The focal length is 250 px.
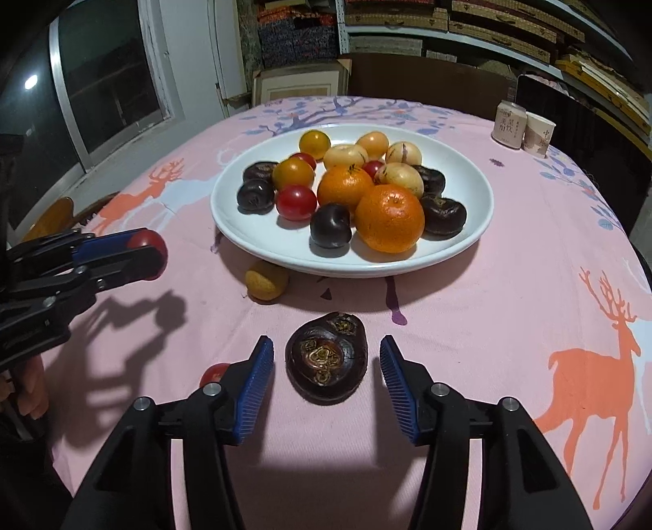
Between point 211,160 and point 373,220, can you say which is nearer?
point 373,220

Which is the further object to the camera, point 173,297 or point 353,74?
point 353,74

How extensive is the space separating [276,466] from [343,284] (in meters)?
0.121

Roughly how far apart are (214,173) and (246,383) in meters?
0.310

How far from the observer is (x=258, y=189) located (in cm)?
19.7

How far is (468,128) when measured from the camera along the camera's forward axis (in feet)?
1.266

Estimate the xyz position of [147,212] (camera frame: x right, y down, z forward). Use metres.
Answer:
(-0.235, -0.086, 0.257)

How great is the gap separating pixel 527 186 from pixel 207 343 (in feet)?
1.339

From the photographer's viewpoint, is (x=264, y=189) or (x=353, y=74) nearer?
(x=264, y=189)

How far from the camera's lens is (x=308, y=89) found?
3.678ft

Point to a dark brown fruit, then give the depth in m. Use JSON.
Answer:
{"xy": [326, 362], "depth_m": 0.116}

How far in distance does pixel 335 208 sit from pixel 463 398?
137mm

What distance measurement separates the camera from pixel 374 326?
149 millimetres

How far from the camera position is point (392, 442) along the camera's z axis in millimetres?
105

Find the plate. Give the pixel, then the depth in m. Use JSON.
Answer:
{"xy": [467, 241], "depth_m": 0.134}

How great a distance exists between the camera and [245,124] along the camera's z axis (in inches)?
17.20

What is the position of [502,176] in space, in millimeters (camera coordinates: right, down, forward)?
(241, -141, 264)

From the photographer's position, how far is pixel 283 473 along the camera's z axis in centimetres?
9.7

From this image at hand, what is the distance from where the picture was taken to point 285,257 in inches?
5.30
